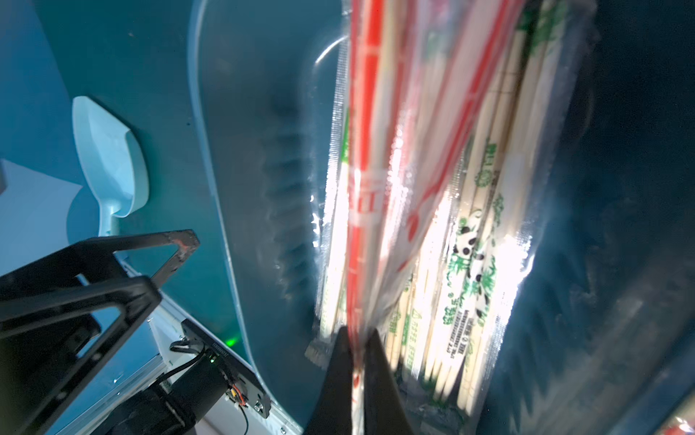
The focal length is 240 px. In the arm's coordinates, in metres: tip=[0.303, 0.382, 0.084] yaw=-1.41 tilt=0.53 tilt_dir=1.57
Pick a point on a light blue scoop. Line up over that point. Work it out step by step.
Light blue scoop: at (109, 153)
Where the gripper would land: (394, 273)
Error right in the image ≈ -0.404 m
Error up in the image ≈ 0.026 m
Image right, in the arm's axes = (cos(yaw), sin(yaw)) = (cos(-1.41), sin(-1.41)) = (0.160, -0.987)
Image up, in the arm's axes = (-sin(yaw), cos(yaw)) = (0.987, 0.160)
Move = error right * image right + error up * image up = -0.404 * (0.160, -0.987) + 0.026 * (0.987, 0.160) = (-0.039, 0.403) m
New position = tip + move = (0.303, 0.382) + (-0.039, 0.403) = (0.264, 0.785) m
Distance to move = sqrt((-0.039)^2 + 0.403^2) = 0.405 m
Lined up before the move (within 0.02 m)? 0.405 >= 0.02, so no
